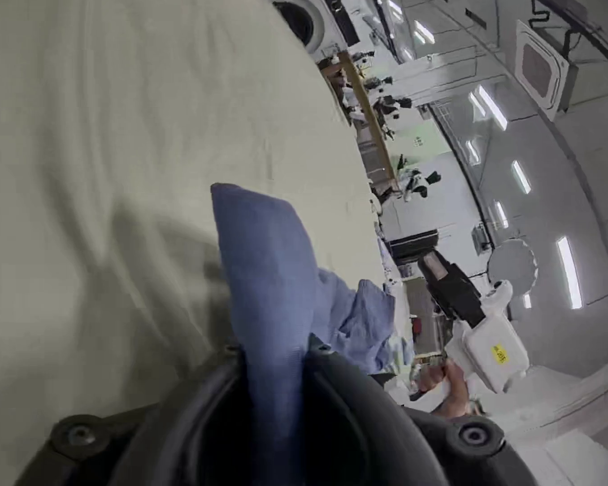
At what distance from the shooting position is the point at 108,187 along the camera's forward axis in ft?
0.307

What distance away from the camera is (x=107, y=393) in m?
0.074

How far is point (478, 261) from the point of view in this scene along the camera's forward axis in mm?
4732

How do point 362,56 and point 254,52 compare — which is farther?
point 362,56

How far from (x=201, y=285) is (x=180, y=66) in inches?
6.71

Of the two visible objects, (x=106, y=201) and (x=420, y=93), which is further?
(x=420, y=93)

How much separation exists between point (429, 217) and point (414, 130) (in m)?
1.951

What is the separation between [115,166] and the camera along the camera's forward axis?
0.098 meters

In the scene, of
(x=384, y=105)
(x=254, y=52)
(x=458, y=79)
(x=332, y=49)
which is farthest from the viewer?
(x=458, y=79)

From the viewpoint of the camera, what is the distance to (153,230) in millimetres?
116

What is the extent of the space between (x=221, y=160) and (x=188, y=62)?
9.4cm

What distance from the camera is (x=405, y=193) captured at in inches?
160.68

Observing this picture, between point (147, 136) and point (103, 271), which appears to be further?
point (147, 136)

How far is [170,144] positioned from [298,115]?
0.338 metres

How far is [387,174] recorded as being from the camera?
2.407 metres

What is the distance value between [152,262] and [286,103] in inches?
13.89

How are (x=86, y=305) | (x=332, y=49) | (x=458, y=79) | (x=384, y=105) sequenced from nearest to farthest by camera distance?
1. (x=86, y=305)
2. (x=332, y=49)
3. (x=384, y=105)
4. (x=458, y=79)

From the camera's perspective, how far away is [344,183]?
621 mm

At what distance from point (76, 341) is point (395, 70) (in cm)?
762.4

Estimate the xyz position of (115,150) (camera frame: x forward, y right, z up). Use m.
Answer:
(0.098, -0.094, 0.046)

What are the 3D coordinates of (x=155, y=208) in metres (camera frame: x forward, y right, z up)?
(0.120, -0.079, 0.018)

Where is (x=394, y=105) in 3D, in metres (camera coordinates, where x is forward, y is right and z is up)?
(3.935, 1.666, 2.394)

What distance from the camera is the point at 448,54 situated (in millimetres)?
4946
